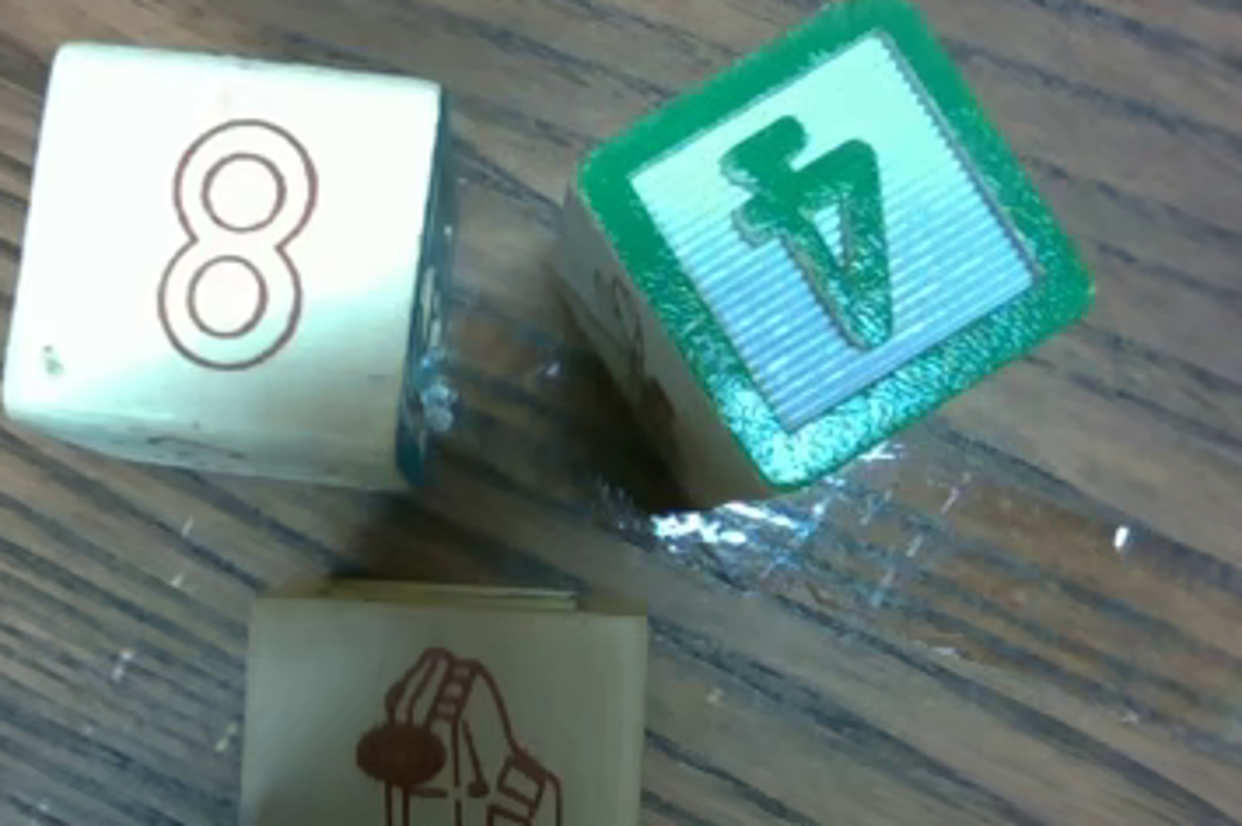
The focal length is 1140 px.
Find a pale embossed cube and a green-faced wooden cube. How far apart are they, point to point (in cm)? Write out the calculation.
Pale embossed cube: at (225, 306), depth ≈ 8.5 cm
Green-faced wooden cube: at (816, 260), depth ≈ 8.4 cm
Difference across the image ≈ 4.4 cm
Depth difference = 8.5 - 8.4 = 0.1 cm
Total distance = √(difference across the image² + depth difference²) = √(4.4² + 0.1²) = 4.4 cm
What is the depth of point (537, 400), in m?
0.115
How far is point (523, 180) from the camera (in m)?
0.116
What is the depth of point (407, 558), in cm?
11.4
